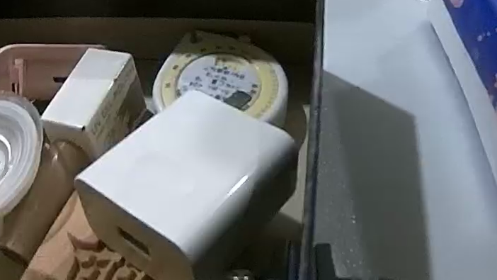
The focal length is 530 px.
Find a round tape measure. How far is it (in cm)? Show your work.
Location: (221, 66)
Endpoints: (160, 69), (287, 83)
Size in the image = √((287 − 160)² + (83 − 69)²) = 128 px
Physical size ≈ 5.0 cm
Depth = focal length × physical size / size in the image = 530 × 5.0 / 128 = 20.7 cm
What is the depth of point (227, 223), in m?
0.13
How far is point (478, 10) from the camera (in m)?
0.19
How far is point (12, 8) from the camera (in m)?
0.21
